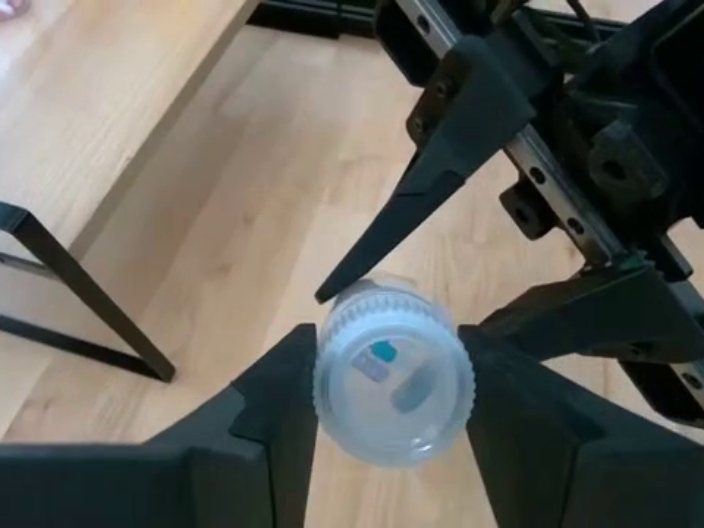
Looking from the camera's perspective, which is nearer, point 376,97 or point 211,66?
point 211,66

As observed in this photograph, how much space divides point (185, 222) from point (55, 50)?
6.02 inches

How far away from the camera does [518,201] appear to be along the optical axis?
175 millimetres

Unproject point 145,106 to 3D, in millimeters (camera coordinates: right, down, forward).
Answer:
(-110, -84, 250)

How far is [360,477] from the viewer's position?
292 millimetres

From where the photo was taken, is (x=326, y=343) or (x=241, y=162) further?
(x=241, y=162)

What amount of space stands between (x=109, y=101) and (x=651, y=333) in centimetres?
26.7

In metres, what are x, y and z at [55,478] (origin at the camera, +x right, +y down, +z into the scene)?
(-0.022, 0.016, 0.034)

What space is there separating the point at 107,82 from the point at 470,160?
0.223 m

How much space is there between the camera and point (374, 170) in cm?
42.2

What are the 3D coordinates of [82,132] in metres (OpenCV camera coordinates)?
(-0.138, -0.067, 0.240)

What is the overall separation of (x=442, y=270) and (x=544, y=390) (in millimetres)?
299

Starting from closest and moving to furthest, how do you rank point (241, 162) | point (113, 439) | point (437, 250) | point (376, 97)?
point (113, 439)
point (437, 250)
point (241, 162)
point (376, 97)

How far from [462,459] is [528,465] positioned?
0.818 ft

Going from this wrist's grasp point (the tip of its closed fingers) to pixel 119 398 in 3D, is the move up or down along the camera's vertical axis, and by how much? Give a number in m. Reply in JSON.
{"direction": "down", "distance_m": 0.071}

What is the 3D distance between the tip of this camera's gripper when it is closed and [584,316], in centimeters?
6.0

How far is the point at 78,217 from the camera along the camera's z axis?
212 millimetres

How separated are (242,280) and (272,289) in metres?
0.024

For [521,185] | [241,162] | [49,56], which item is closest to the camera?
[521,185]

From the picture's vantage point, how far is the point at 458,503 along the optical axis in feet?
0.935

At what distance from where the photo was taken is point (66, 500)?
0.035m

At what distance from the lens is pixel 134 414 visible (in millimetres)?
310

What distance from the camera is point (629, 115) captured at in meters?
0.126

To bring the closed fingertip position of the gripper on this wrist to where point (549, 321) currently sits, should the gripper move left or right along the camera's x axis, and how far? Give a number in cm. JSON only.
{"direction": "right", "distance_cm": 4.6}

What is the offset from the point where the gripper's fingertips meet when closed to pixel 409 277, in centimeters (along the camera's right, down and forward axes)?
(3.6, -0.9, 25.5)

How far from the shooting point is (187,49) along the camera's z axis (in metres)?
0.276
